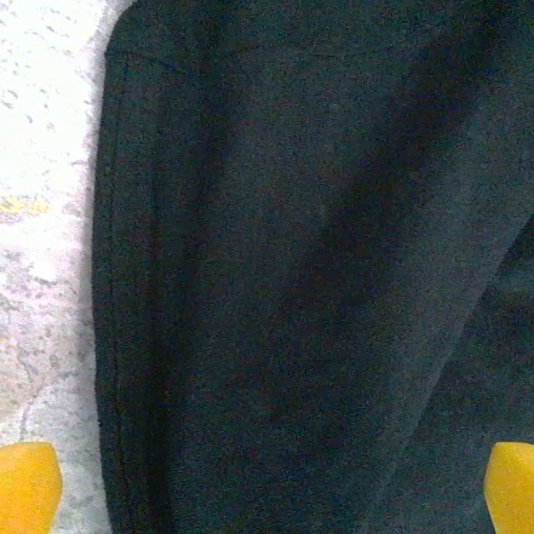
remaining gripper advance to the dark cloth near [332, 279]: 4.4 cm
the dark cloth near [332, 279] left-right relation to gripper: Right
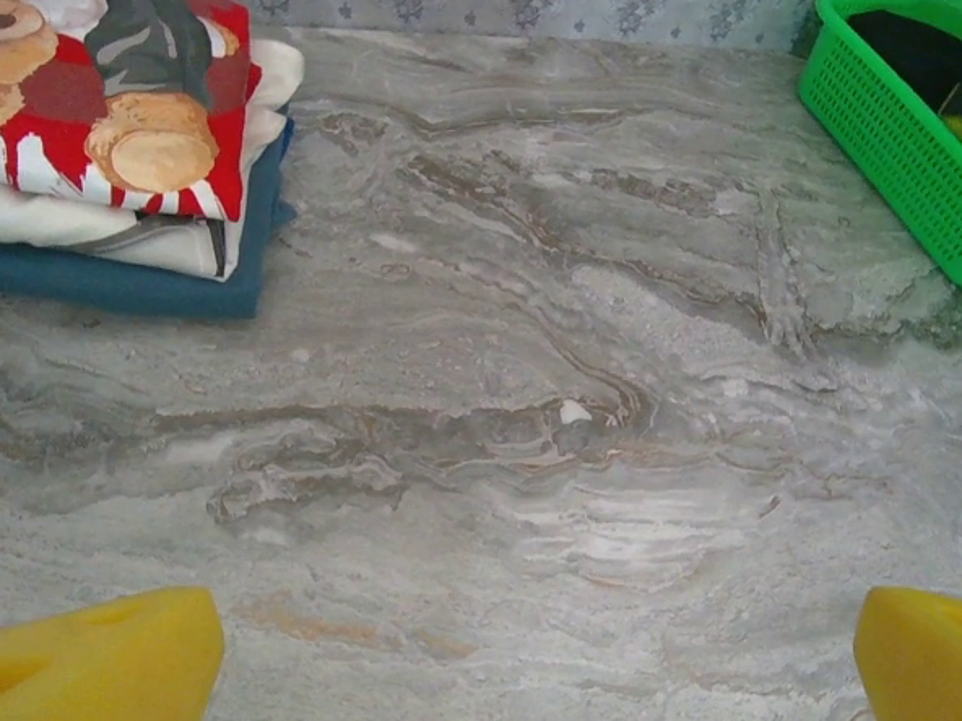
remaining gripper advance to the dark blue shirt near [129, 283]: 26.8 cm
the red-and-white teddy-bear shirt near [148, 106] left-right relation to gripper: Left
